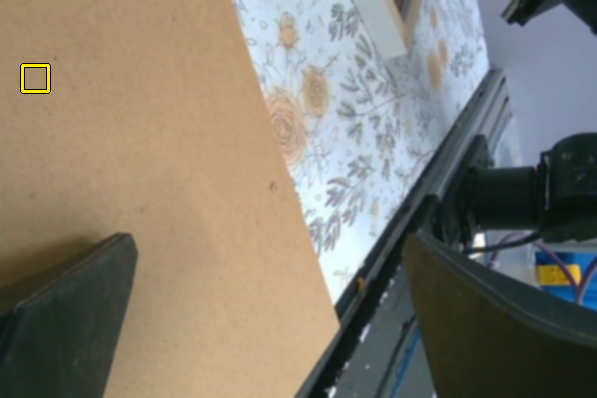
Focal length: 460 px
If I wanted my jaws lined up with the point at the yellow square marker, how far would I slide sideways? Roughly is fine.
Left by 3 inches

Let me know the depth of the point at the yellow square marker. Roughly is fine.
6 inches

